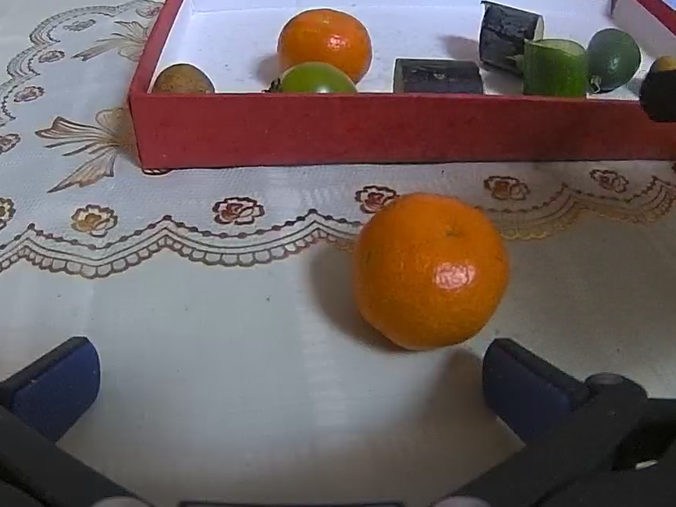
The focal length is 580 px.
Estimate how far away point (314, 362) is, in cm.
15.2
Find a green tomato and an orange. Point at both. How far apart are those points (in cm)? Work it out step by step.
Green tomato: pixel (310, 76), depth ≈ 21.7 cm
Orange: pixel (427, 260), depth ≈ 14.0 cm
Offset in the image plane ≈ 6.7 cm
Depth offset = 21.7 − 14.0 = 7.7 cm
Straight-line distance = √(offset in the image plane² + depth offset²) = √(6.7² + 7.7²) = 10.2 cm
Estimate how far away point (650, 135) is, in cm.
21.9
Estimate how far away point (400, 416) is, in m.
0.14
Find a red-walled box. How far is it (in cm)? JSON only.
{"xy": [223, 13], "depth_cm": 35.0}
